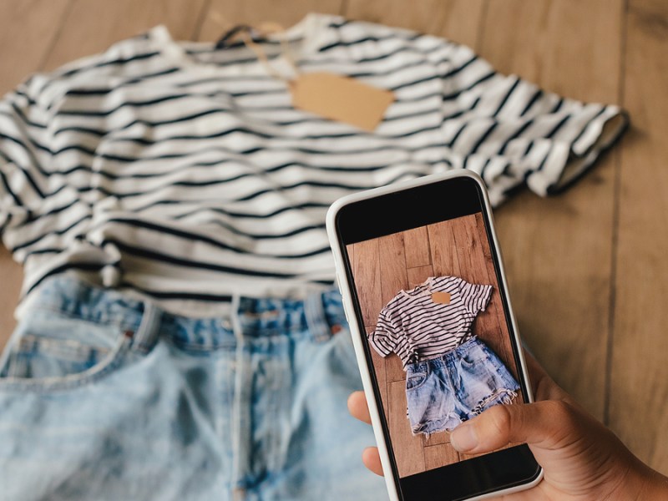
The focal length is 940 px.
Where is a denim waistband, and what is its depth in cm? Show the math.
Pixel: (194, 329)
Edges: (29, 306), (345, 324)
Apparent span = √((345 − 29)² + (324 − 306)²) = 317 px
Physical span ≈ 27.4 cm
Depth = focal length × physical span / apparent span = 940 × 27.4 / 317 = 81.2 cm
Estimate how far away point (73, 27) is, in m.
1.068
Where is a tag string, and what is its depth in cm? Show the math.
Pixel: (263, 53)
Edges: (248, 29), (293, 79)
Apparent span = √((293 − 248)² + (79 − 29)²) = 67 px
Physical span ≈ 7.2 cm
Depth = focal length × physical span / apparent span = 940 × 7.2 / 67 = 101.0 cm
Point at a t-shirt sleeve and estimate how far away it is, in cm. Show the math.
Pixel: (520, 129)
Edges: (443, 98), (597, 157)
Apparent span = √((597 − 443)² + (157 − 98)²) = 165 px
Physical span ≈ 16.4 cm
Depth = focal length × physical span / apparent span = 940 × 16.4 / 165 = 93.4 cm
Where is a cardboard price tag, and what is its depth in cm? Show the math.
Pixel: (341, 98)
Edges: (290, 87), (386, 109)
Apparent span = √((386 − 290)² + (109 − 87)²) = 98 px
Physical span ≈ 10.3 cm
Depth = focal length × physical span / apparent span = 940 × 10.3 / 98 = 98.8 cm
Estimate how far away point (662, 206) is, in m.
0.919
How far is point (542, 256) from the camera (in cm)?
90.4
